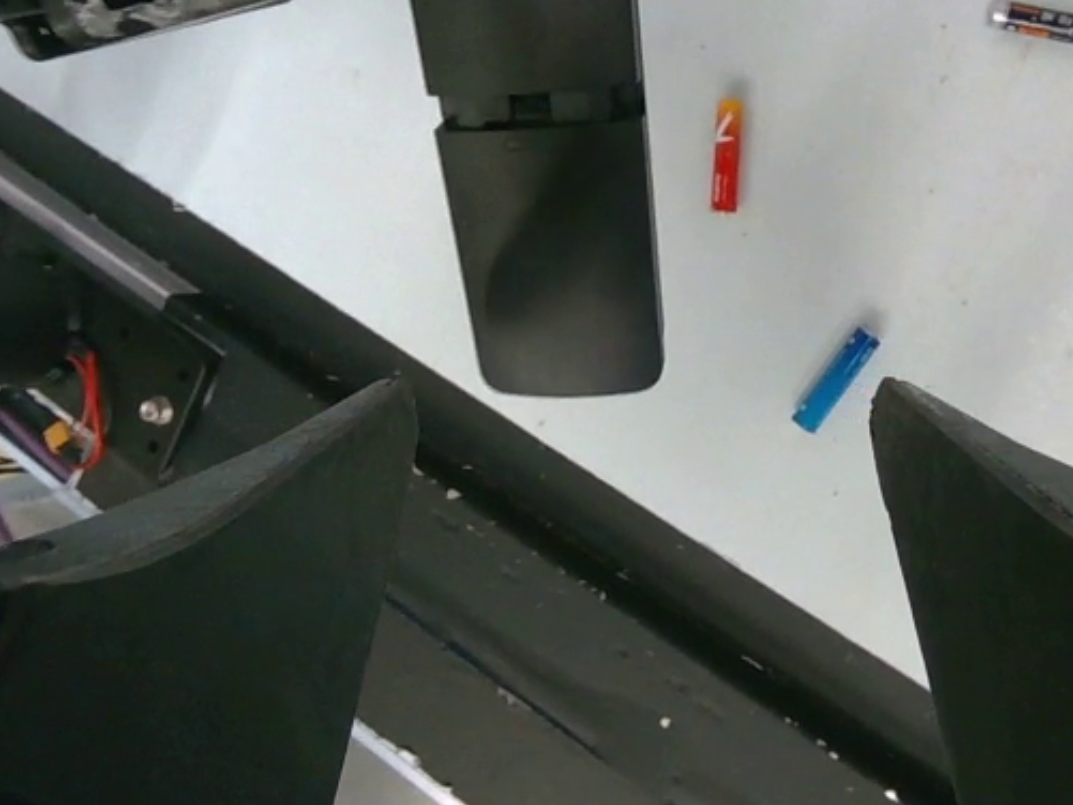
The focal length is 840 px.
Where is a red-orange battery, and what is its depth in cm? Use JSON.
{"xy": [724, 157], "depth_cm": 31.9}
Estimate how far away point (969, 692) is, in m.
0.11
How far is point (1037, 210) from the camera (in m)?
0.30
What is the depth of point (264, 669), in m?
0.09
